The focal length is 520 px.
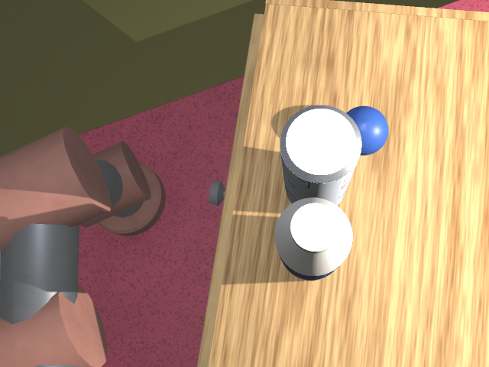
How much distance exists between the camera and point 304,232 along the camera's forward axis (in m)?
0.317

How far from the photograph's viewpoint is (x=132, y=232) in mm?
799

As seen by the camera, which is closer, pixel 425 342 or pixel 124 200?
pixel 425 342

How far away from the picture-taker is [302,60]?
492mm

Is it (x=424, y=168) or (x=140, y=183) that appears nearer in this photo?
(x=424, y=168)

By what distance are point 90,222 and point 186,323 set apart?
0.215 m

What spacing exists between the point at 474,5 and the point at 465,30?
0.436 metres

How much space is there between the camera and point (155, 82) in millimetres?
1852

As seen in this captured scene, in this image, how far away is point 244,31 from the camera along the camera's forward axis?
1.861 m

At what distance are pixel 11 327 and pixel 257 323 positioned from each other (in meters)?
0.220

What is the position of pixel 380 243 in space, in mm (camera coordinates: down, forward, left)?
(52, 446, -118)

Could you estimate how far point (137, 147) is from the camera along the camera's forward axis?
85.8 centimetres

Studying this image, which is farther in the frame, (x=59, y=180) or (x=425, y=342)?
(x=59, y=180)

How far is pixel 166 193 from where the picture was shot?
836 millimetres

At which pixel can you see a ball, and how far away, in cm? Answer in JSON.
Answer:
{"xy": [370, 128], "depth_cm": 42.7}

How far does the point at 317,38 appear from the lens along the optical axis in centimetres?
49.5

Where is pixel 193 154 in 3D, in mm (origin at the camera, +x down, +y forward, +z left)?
(-47, 845, 83)

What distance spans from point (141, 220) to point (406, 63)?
0.471m

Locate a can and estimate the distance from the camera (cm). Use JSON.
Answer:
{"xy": [319, 153], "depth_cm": 33.2}
